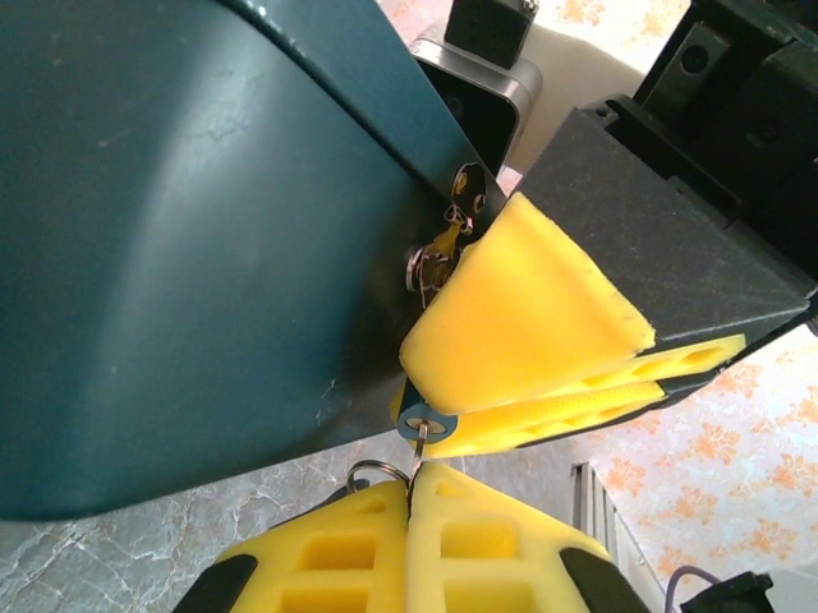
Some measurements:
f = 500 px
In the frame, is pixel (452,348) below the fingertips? no
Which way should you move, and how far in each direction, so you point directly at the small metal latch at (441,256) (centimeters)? right: 0.6 cm, up: 3.8 cm
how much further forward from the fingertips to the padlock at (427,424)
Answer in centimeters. approx. 0.8 cm
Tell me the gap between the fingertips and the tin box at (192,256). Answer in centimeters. approx. 6.2 cm
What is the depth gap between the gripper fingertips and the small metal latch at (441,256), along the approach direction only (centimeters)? approx. 2.6 cm
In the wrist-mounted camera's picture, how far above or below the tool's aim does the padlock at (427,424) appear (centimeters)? up: 1.0 cm
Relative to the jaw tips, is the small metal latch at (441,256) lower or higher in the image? higher
